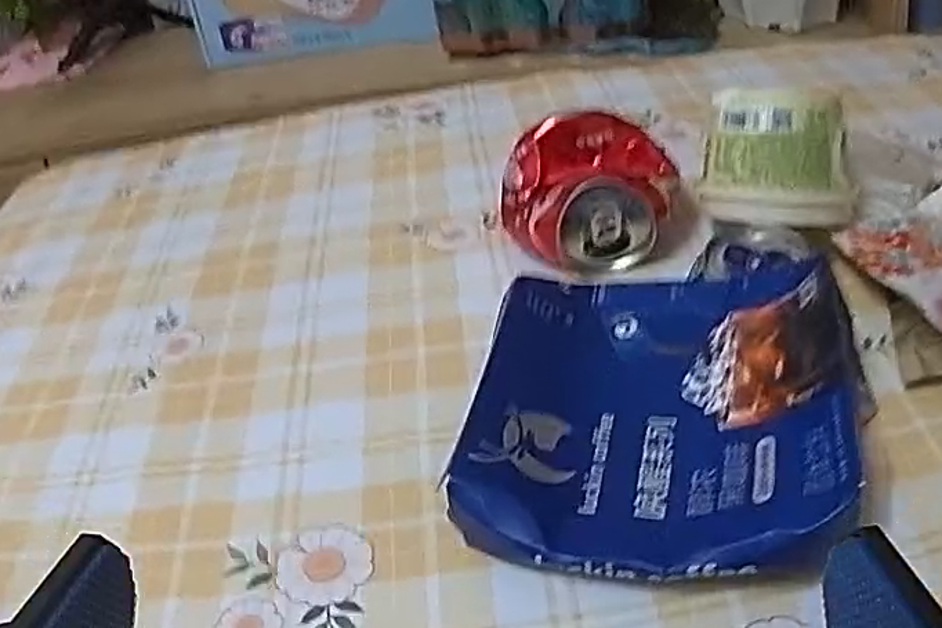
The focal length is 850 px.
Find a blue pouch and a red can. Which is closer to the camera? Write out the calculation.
Blue pouch: at (649, 431), depth ≈ 31.5 cm
Red can: at (587, 193), depth ≈ 41.5 cm
Depths: 31.5 < 41.5
Answer: blue pouch
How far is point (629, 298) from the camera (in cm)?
37.1
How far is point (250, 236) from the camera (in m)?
0.53
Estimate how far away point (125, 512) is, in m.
0.35
